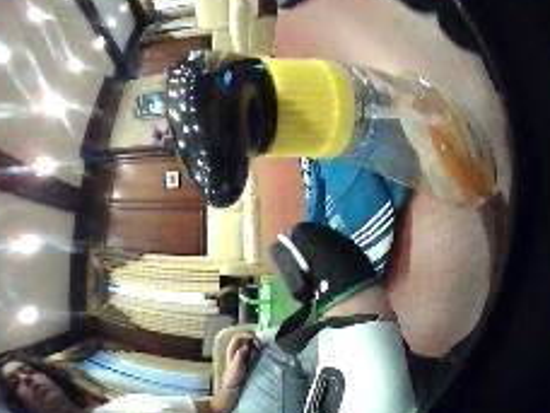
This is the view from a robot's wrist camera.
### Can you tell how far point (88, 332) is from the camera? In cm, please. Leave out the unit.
219

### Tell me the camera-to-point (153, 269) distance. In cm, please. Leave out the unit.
284

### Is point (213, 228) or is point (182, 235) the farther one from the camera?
point (182, 235)

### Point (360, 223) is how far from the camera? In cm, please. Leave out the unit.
24

